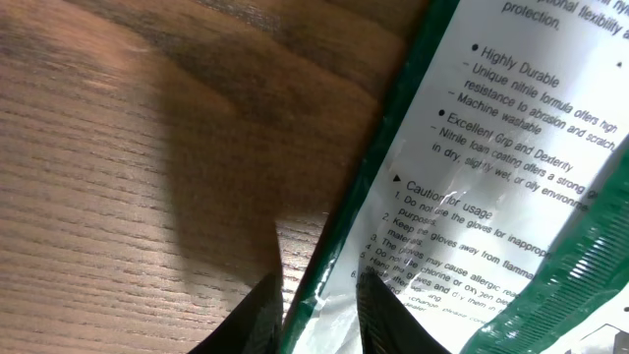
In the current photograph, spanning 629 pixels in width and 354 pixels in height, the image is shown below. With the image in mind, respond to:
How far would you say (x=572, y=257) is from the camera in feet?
0.272

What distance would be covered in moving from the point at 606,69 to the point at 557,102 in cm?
1.1

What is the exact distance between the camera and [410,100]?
74 mm

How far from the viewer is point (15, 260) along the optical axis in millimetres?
86

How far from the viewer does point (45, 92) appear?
0.239ft

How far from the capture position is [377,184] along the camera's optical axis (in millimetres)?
81

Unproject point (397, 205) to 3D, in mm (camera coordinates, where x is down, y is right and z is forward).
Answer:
(7, 21, 82)

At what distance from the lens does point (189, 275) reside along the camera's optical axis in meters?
0.091

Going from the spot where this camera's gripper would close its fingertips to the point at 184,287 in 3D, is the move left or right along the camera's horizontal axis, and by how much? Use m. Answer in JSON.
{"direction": "left", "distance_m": 0.038}

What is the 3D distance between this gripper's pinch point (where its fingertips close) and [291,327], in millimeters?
14

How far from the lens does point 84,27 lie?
0.069m

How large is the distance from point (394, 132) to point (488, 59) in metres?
0.025

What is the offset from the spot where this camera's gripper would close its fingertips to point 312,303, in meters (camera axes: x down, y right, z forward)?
(0.003, 0.000, -0.003)

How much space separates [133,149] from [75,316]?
0.056 meters

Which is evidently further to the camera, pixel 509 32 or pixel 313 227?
pixel 313 227

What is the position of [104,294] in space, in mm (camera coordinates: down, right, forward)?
(34, -61, 91)

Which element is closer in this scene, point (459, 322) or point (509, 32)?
point (509, 32)

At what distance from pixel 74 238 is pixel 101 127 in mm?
33

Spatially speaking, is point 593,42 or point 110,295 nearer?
point 593,42

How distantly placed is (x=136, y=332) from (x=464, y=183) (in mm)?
104

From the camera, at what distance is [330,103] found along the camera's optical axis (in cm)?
7.8

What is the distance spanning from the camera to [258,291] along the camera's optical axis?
8.0cm

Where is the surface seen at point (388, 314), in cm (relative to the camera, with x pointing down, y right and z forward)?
(2.9, 1.5, 6.8)

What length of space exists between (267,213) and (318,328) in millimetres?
38
